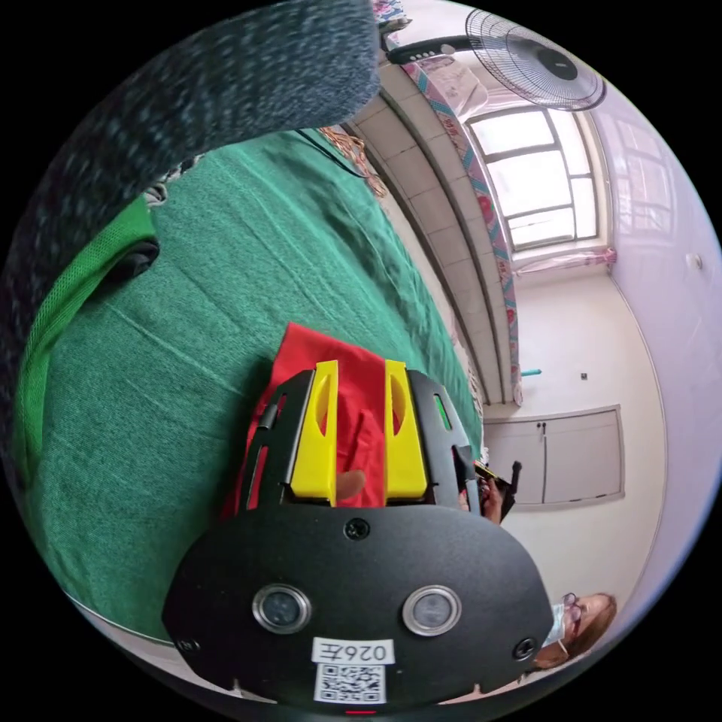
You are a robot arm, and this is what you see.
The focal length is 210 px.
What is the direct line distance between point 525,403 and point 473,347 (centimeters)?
Straight line: 194.2 centimeters.
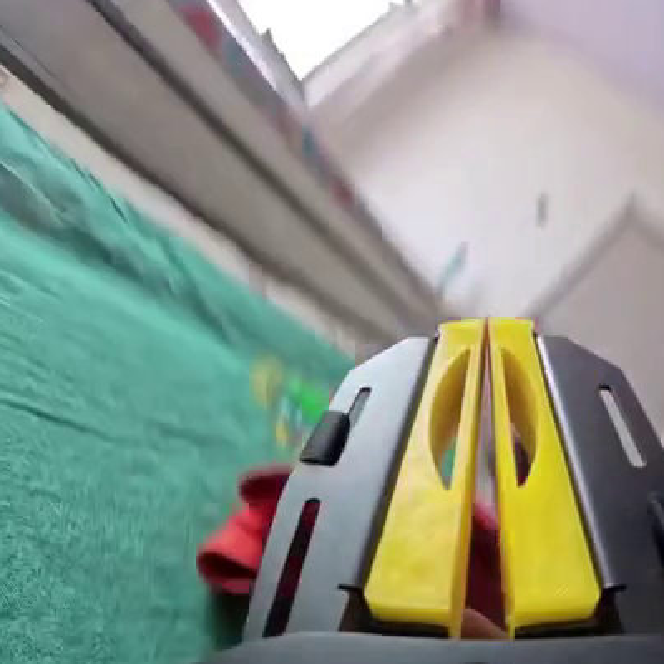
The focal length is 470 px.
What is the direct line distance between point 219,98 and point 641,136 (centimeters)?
Straight line: 434.3 centimeters.
